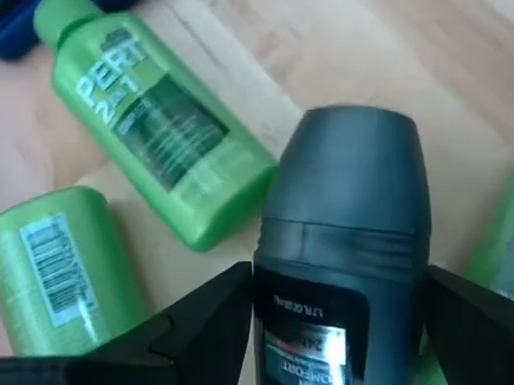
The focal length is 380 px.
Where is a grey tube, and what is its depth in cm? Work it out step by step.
Pixel: (342, 233)
Edge pixels: (254, 259), (424, 271)
Size in the image = sqrt((424 - 254)^2 + (271 - 259)^2) = 170 px
Physical size: about 4.1 cm
Depth = focal length * physical size / size in the image = 380 * 4.1 / 170 = 9.2 cm
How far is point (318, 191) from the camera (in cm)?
8.8
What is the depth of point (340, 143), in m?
0.089
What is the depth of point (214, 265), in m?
0.129
